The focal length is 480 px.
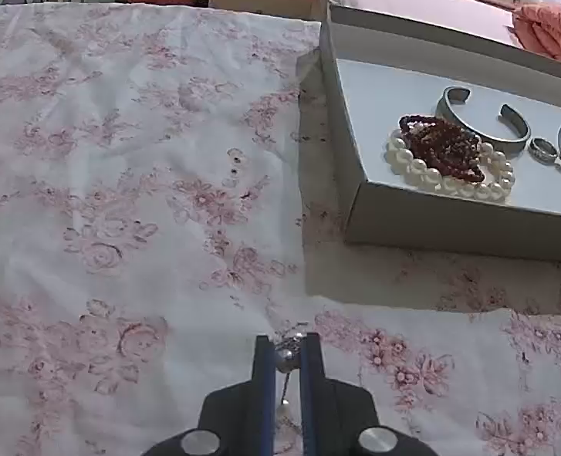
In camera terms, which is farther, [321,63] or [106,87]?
[321,63]

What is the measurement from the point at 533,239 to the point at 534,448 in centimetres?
9.8

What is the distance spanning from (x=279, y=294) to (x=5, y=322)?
107 millimetres

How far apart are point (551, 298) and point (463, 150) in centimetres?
9.7

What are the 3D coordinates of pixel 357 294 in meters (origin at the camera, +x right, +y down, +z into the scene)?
(0.031, 0.026, 0.187)

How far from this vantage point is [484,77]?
34.0cm

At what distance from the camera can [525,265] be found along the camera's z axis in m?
0.211

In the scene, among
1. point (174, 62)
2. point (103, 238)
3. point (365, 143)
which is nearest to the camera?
point (103, 238)

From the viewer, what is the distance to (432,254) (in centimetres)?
20.8

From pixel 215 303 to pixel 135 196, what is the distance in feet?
0.223

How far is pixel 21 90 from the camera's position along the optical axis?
0.851 feet

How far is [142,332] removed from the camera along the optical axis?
0.162 m

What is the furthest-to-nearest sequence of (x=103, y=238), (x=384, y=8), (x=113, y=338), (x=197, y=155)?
1. (x=384, y=8)
2. (x=197, y=155)
3. (x=103, y=238)
4. (x=113, y=338)

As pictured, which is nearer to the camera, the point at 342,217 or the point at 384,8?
the point at 342,217

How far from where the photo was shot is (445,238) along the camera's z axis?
0.200 m

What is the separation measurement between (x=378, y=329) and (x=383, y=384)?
2.3 centimetres

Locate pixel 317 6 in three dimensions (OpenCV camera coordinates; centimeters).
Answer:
(13.6, -82.5, 163.0)

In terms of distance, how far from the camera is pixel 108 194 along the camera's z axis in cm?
20.6

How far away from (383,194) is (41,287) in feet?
0.456

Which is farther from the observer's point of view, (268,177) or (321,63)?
(321,63)

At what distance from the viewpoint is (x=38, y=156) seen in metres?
0.219

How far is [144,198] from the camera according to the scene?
8.19 inches

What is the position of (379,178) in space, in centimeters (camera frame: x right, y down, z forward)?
(5.0, -2.5, 23.7)
